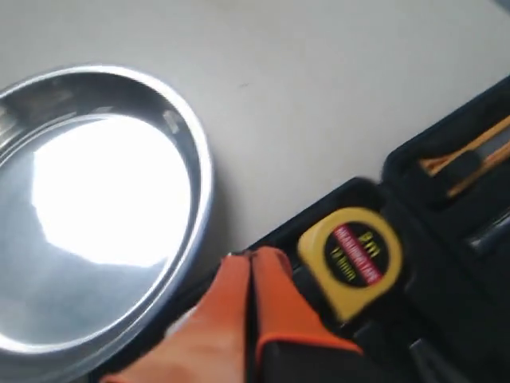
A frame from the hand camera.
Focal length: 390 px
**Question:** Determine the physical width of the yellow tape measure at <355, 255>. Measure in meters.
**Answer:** 0.058 m

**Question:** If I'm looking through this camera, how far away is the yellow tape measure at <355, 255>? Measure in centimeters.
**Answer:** 24.7 cm

